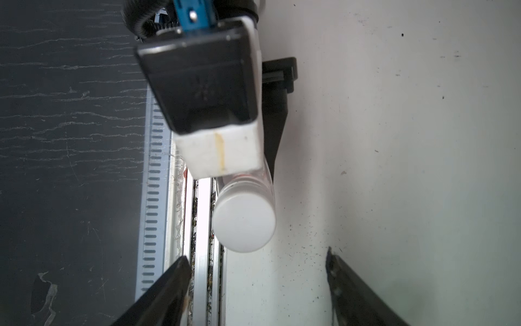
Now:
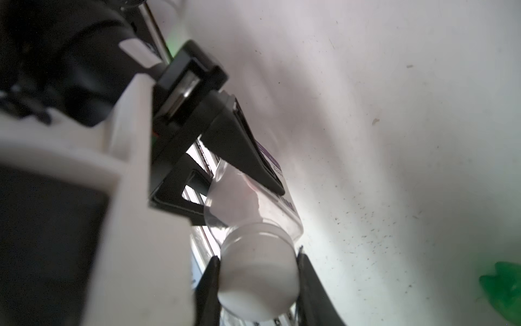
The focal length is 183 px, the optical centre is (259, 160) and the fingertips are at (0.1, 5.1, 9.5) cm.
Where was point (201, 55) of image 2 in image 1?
[295, 68]
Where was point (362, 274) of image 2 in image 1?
[291, 274]
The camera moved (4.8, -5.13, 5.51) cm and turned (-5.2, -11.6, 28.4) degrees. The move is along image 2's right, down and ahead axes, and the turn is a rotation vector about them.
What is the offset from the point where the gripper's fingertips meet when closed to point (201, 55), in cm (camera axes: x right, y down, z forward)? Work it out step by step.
Match in image 1: (295, 68)
Lens distortion: small
Corrected for the turn = (295, 68) rotated by (5.2, 11.6, -28.4) degrees = (279, 27)
Disparity in x = 279 - 201 = 78 px
Pixels from centre = 279 - 259 = 20 px
Depth = (focal length * move right - pixels from centre * move ahead) / disparity = (183 * 4.8 - 20 * 5.51) / 78 = (878.4 - 110.2) / 78 = 768.2 / 78 = 9.8 cm
Right of the camera ~ -3.1 cm
Down from the camera ~ -5.3 cm
Offset = (right, down, depth) - fingertips = (-3.1, -5.3, 9.8) - (0.1, 5.1, 9.5) = (-3.2, -10.4, 0.3) cm
Between the fingers? no
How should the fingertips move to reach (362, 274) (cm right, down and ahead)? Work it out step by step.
Match in image 1: (291, 274)
Lens distortion: small
Corrected for the turn = (291, 274) rotated by (5.2, 11.6, -28.4) degrees = (377, 223)
Disparity in y = 223 - 274 = -51 px
Pixels from centre = 223 - 160 = 63 px
Depth = (focal length * move down - pixels from centre * move ahead) / disparity = (183 * (-5.13) - 63 * 5.51) / (-51) = (-938.79 - 347.13) / (-51) = -1285.92 / (-51) = 25.2 cm
Right of the camera ~ 14.3 cm
Down from the camera ~ 14.6 cm
Offset = (right, down, depth) - fingertips = (14.3, 14.6, 25.2) - (0.1, 5.1, 9.5) = (14.2, 9.5, 15.7) cm
Between the fingers? no
